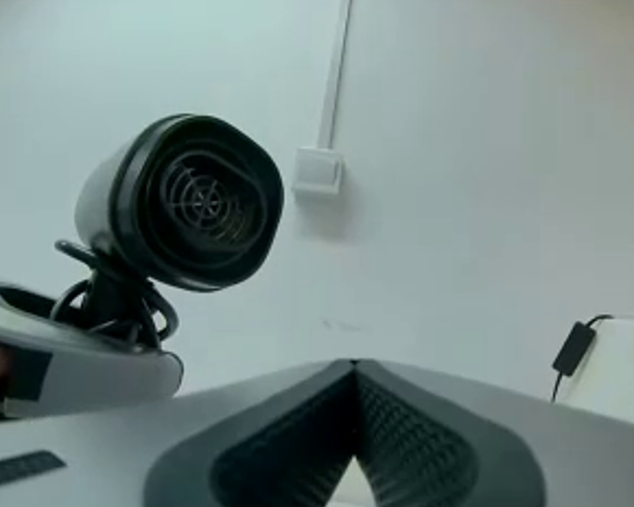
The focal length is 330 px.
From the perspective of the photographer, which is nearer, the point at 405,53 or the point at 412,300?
the point at 412,300

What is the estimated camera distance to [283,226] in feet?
1.976

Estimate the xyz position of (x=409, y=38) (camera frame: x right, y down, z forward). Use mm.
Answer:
(210, -494, 638)

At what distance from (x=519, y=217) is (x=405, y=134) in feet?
0.923

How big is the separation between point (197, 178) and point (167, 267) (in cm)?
3.5

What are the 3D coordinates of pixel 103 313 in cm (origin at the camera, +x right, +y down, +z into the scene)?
(-10.4, 3.2, 15.2)

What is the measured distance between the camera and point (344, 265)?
0.586 metres

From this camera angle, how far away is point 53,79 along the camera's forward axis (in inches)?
27.75

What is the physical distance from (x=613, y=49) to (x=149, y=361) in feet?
3.900

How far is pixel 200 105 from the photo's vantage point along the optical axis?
0.652 m

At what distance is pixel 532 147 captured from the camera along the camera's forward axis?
58.6 centimetres

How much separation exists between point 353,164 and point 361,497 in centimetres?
60.6

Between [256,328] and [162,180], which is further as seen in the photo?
[256,328]

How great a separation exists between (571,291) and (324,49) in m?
0.737

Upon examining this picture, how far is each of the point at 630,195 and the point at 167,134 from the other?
0.893 m

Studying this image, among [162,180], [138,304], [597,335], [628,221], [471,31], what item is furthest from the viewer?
[471,31]

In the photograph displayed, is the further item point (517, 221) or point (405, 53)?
point (405, 53)

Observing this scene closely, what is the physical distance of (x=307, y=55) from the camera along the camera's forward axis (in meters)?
0.648

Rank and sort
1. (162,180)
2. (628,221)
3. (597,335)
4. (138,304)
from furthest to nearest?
1. (628,221)
2. (597,335)
3. (138,304)
4. (162,180)

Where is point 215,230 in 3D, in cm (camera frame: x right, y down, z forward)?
(-4.0, -0.8, 12.9)

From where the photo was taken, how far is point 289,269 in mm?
592

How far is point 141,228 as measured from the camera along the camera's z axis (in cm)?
11.2

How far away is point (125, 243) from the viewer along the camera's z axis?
0.120 meters
